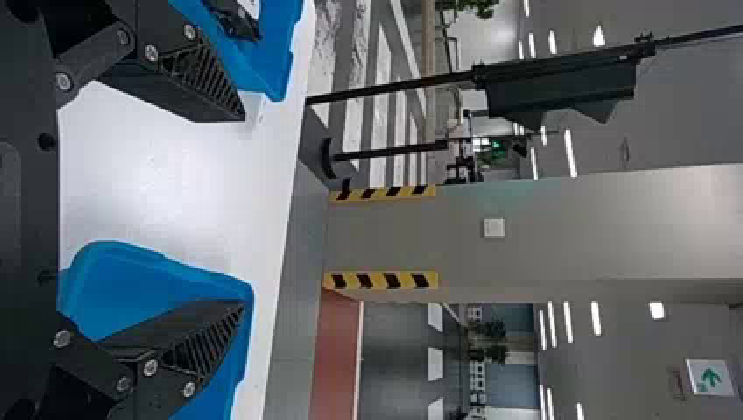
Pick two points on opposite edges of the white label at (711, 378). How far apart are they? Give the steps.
True span ≈ 20.5 cm
Opposite edges: (711, 361), (711, 394)
Span in pixels = 394 - 361 = 33 px
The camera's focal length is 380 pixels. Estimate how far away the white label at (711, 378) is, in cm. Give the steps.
Distance = focal length * true span / span in pixels = 380 * 20.5 / 33 = 236.1 cm
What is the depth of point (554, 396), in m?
7.007
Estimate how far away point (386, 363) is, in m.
3.930
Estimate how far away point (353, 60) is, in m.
3.598
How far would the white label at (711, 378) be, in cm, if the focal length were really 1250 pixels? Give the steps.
Distance = focal length * true span / span in pixels = 1250 * 20.5 / 33 = 776.5 cm
